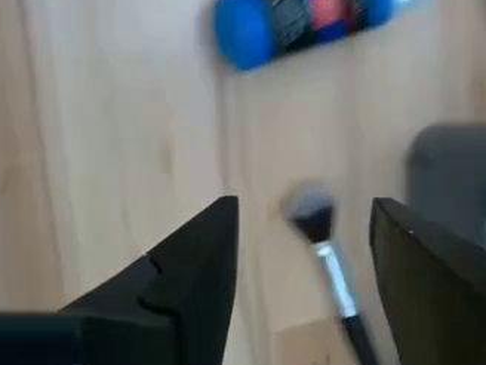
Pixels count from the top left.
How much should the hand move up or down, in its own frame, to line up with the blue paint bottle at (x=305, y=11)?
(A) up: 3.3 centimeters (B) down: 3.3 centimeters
A
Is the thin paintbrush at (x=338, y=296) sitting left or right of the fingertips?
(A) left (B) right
B
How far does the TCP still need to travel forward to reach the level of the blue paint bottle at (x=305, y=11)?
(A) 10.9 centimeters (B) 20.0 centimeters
A
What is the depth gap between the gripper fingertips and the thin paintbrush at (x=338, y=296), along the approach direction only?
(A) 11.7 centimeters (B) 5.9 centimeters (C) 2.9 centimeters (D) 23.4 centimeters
A
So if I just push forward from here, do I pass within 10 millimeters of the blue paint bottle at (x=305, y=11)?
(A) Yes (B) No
B
